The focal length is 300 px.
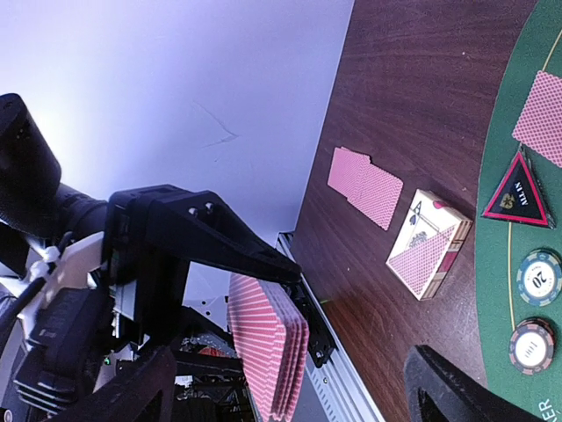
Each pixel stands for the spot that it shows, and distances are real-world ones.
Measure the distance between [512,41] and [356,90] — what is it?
0.264m

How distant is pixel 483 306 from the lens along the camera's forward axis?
20.8 centimetres

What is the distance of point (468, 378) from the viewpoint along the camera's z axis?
63 mm

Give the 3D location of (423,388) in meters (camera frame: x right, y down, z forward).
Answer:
(0.047, 0.060, 0.080)

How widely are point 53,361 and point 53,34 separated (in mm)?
571

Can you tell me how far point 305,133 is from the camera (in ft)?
1.921

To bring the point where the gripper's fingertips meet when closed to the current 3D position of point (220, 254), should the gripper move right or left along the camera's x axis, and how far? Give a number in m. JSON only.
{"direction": "left", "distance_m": 0.032}

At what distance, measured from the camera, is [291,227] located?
2.275 feet

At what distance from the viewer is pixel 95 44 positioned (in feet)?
1.288

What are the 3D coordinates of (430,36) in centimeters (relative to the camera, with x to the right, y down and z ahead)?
(16.9, -20.0, 27.8)

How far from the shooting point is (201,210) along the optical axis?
0.155 metres

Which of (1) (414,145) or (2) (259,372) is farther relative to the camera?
(1) (414,145)

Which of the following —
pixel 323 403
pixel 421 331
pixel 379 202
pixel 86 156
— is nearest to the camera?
pixel 421 331

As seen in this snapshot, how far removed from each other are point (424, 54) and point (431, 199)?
0.572 ft

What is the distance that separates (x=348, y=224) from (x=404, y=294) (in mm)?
148

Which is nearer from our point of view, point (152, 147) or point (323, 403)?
point (323, 403)

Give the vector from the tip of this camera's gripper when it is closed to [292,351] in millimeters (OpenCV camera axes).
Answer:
(1, 2, 18)

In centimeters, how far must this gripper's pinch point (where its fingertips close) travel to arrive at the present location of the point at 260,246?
8.0

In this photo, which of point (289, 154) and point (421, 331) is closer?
point (421, 331)

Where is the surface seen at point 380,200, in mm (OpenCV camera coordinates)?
(120, -10, 362)

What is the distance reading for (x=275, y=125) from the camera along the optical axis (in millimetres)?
562

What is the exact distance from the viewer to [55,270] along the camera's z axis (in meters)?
0.096

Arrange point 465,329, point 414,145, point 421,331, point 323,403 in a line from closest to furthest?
point 465,329 < point 421,331 < point 414,145 < point 323,403

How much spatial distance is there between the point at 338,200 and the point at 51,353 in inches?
16.86

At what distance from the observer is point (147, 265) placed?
13.9 centimetres

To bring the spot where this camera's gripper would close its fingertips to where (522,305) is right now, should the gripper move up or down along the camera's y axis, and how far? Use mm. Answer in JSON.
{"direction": "down", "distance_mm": 21}

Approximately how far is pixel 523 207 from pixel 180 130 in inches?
20.81
